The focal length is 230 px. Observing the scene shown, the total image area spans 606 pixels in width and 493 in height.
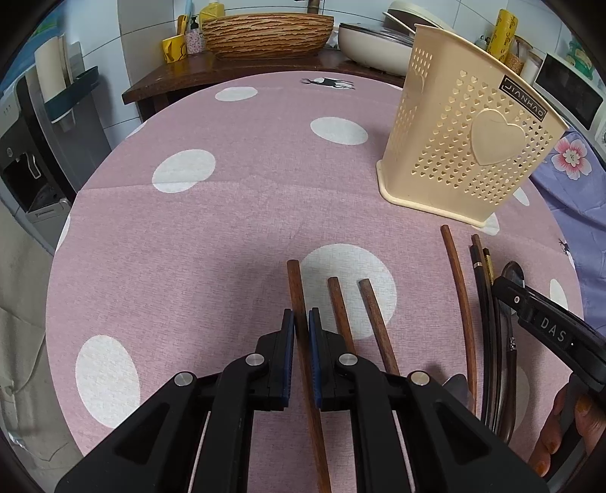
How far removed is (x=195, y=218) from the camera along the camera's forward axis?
0.556ft

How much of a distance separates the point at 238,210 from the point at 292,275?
69 millimetres

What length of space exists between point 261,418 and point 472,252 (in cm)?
21.6

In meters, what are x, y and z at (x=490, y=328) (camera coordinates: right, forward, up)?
(0.153, 0.136, -0.060)

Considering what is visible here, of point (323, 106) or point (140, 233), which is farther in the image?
point (323, 106)

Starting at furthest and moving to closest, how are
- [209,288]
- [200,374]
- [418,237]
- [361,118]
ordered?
1. [361,118]
2. [418,237]
3. [209,288]
4. [200,374]

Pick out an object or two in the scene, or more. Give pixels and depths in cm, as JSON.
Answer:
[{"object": "pink polka-dot tablecloth", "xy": [227, 227], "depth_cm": 16.8}, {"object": "brown wooden chopstick", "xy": [299, 303], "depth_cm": 14.1}]

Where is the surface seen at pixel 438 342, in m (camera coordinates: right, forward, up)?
(0.096, 0.135, -0.061)

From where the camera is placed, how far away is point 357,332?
5.40 inches

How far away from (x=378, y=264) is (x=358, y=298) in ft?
0.103

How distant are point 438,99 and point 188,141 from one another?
0.824ft

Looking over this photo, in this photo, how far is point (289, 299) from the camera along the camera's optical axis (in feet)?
0.473

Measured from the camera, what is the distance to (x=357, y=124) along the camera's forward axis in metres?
0.266

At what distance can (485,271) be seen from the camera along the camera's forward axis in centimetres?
16.2

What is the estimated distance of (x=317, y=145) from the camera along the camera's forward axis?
22.8 cm

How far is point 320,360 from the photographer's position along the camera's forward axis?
80mm

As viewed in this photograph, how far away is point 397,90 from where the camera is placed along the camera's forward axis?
0.383 m

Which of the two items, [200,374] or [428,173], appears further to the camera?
[428,173]
